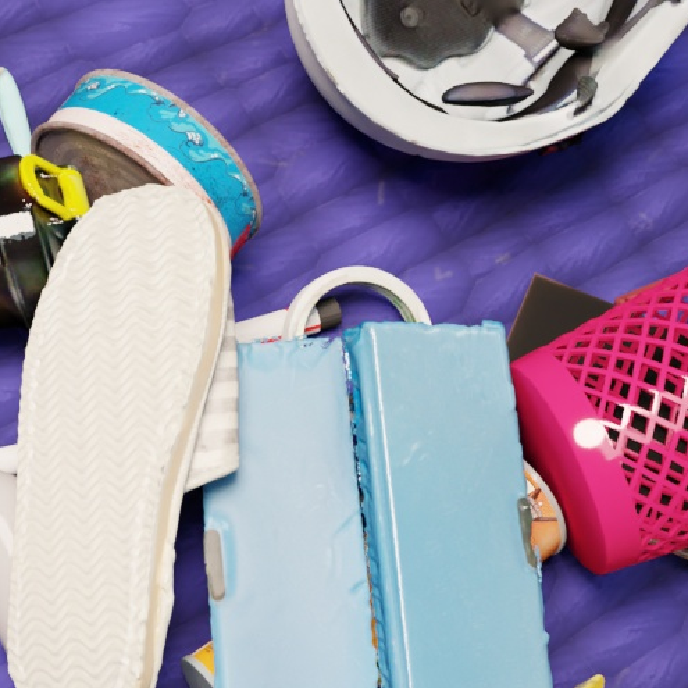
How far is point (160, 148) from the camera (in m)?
0.700
